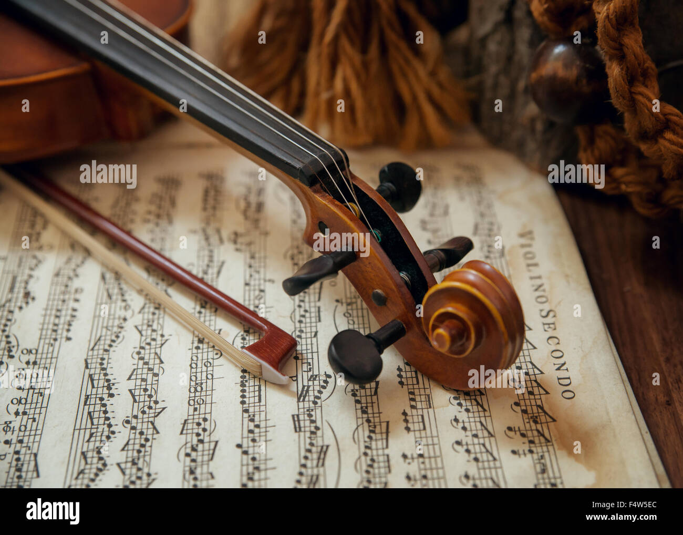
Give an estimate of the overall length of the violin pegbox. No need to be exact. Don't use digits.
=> four inches
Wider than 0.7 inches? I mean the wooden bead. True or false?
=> true
